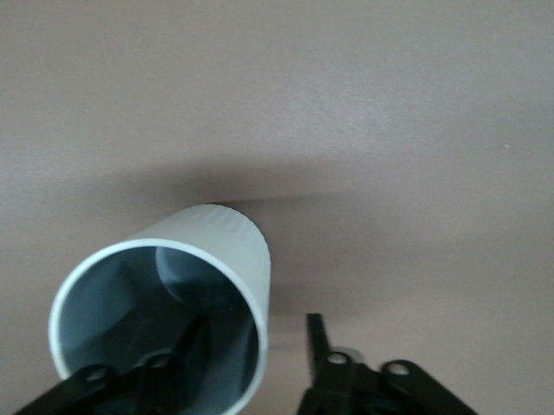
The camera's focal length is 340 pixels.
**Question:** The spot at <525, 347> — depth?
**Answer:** Roughly 22.5 centimetres

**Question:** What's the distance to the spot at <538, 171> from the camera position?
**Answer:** Roughly 20.5 centimetres

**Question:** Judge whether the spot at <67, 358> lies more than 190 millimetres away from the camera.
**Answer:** No

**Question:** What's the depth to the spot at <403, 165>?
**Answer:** Roughly 20.7 centimetres

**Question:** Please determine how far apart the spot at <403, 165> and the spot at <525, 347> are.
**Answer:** Roughly 15.2 centimetres

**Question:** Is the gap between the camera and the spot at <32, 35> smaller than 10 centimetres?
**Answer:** No

